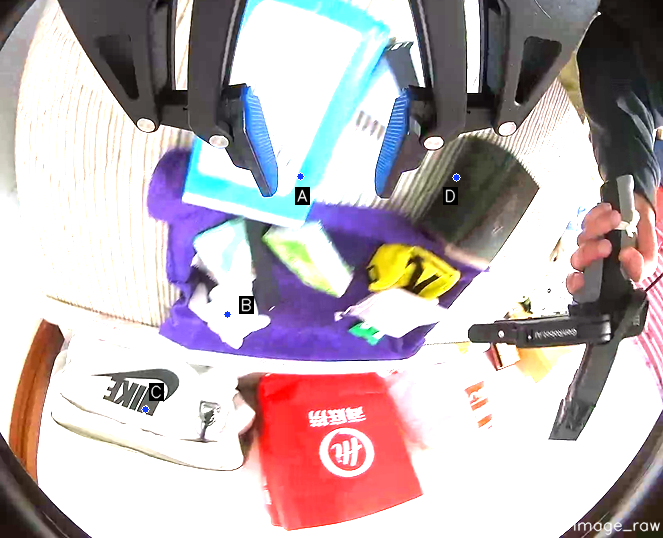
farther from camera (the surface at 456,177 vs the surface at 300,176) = the surface at 456,177
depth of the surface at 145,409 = 22.6 centimeters
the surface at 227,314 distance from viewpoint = 20.8 centimeters
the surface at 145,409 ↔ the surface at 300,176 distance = 34.3 centimeters
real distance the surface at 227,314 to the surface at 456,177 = 25.8 centimeters
